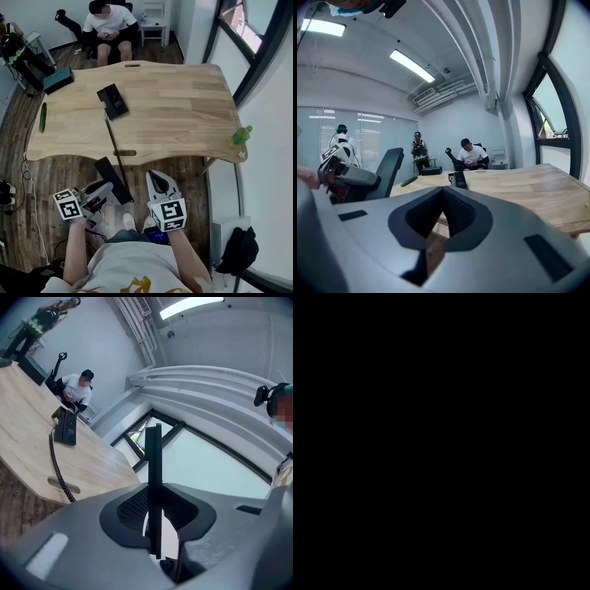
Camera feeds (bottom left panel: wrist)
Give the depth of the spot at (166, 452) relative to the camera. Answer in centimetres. 129.5
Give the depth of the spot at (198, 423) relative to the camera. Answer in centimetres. 107.5
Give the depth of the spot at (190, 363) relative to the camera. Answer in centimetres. 153.4
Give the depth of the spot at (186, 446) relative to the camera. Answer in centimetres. 119.7
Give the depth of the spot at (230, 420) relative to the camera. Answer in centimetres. 77.6
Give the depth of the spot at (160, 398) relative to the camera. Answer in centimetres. 163.3
